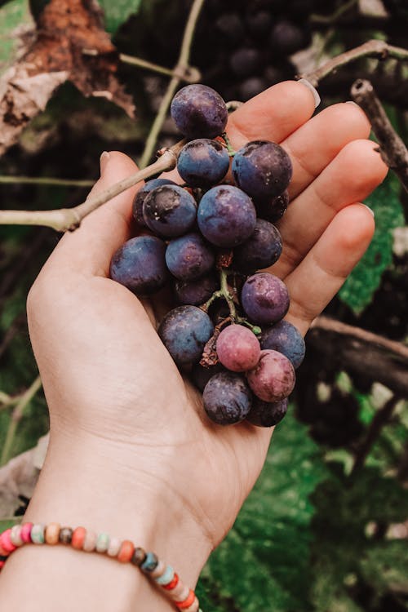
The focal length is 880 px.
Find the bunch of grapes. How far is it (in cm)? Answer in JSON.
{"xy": [219, 263], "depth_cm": 31.0}
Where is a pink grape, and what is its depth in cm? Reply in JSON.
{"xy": [272, 376], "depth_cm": 29.3}
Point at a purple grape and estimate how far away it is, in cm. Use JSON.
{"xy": [226, 216], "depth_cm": 28.9}
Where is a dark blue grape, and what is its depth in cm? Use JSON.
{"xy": [185, 334], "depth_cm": 30.3}
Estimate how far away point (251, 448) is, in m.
0.340
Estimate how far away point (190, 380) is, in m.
0.329
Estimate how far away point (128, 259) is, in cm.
30.9
